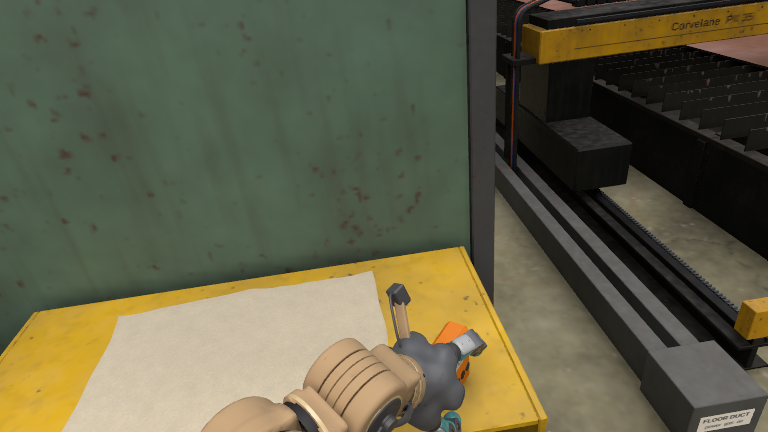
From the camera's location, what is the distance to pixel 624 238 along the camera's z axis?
9.738 feet

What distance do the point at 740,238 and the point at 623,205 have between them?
2.453 feet

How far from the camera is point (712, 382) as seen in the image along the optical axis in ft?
6.311

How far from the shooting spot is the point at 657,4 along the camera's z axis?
3.388 m

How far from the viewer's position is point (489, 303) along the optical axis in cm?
87.7

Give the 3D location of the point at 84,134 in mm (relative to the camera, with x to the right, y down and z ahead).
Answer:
(-534, -145, 869)

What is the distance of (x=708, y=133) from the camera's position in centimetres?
326.1

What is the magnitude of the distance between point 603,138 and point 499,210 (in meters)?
0.885

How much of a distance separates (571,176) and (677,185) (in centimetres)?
93.8

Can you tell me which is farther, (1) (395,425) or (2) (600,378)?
(2) (600,378)

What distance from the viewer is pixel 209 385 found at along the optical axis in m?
0.773

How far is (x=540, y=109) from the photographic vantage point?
12.181 feet

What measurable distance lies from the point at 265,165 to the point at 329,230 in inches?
7.53

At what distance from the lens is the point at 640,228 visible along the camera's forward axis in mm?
3007

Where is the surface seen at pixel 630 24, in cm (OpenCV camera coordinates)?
(170.3, -132.3, 336.6)

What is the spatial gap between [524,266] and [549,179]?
125.1 cm

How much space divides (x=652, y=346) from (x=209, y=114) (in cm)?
212.3

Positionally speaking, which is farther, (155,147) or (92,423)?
(155,147)

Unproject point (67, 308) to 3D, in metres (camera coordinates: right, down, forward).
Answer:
(-0.647, 0.189, 0.996)

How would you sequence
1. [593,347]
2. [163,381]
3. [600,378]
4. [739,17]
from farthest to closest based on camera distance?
[739,17] > [593,347] > [600,378] > [163,381]

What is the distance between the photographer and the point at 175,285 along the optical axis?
3.423 ft

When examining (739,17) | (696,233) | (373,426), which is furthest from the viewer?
(739,17)

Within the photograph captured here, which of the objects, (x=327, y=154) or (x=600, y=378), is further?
(x=600, y=378)
